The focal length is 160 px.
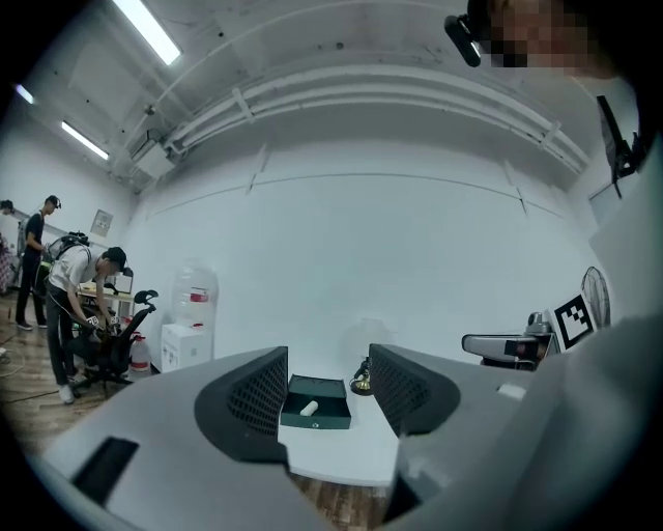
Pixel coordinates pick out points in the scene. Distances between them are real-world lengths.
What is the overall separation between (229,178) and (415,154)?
6.176 ft

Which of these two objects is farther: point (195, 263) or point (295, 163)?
point (295, 163)

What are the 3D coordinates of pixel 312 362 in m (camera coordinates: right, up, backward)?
(-0.113, -0.570, -0.840)

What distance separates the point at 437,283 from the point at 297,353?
0.937 meters

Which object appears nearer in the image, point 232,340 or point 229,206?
point 232,340

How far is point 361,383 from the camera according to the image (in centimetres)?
66.9

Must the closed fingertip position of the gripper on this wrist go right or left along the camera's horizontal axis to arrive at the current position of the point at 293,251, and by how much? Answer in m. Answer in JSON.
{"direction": "left", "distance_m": 0.264}

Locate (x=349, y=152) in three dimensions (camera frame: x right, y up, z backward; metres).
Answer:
(0.161, 1.004, -1.204)

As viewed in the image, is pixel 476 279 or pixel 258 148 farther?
pixel 258 148

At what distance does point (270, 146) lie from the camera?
4.716 feet

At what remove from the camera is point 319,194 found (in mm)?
1126

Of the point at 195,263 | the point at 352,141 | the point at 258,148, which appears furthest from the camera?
the point at 258,148

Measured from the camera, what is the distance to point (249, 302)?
3.318 ft

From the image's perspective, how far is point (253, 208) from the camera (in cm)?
121.9

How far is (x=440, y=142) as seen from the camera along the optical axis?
3.479 feet

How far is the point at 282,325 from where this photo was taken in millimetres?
931

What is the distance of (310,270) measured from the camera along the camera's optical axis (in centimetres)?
98.9

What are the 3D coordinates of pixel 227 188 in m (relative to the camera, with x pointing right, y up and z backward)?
(-1.099, 0.828, -1.378)

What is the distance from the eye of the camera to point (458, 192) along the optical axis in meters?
0.928

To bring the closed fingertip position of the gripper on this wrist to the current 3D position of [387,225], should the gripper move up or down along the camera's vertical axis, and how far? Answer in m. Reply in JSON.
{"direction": "up", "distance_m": 0.320}

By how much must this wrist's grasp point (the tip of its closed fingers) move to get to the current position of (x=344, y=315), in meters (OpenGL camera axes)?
(0.068, -0.233, -0.771)

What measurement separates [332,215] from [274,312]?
76.5 cm

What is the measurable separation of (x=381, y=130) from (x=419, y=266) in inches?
54.93

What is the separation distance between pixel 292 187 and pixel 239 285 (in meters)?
0.885

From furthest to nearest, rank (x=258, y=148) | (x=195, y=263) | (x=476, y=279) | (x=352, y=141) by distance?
(x=258, y=148), (x=352, y=141), (x=195, y=263), (x=476, y=279)

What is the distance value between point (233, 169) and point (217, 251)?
1.023 meters

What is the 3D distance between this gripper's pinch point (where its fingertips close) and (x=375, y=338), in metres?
0.702
